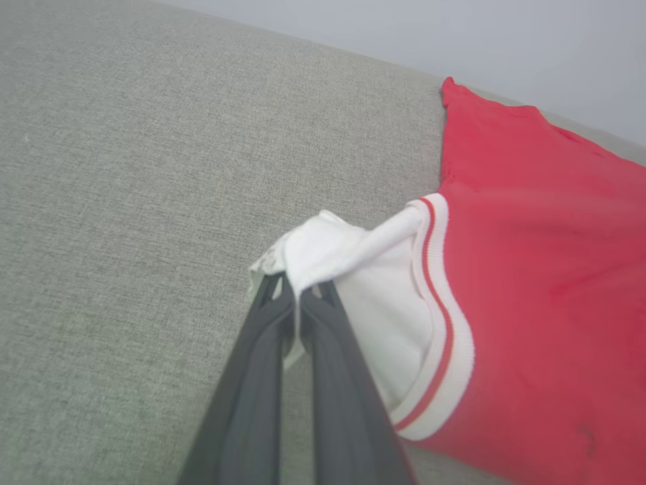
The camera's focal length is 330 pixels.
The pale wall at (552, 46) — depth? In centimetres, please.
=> Roughly 50.8 centimetres.
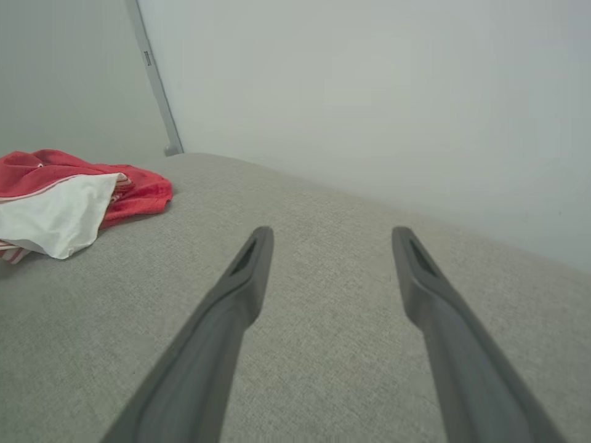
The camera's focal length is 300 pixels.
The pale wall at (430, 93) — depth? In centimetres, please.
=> Roughly 44.1 centimetres.
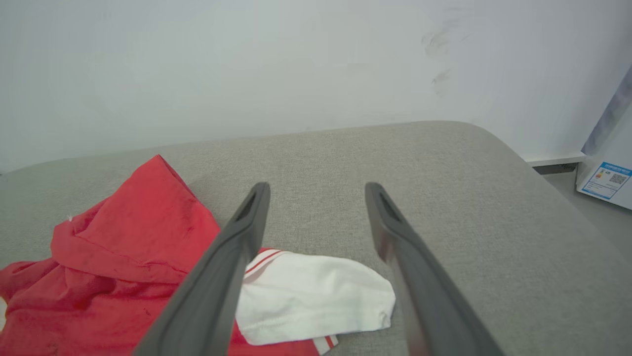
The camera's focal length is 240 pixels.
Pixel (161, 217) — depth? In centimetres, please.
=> Roughly 25.0 centimetres.
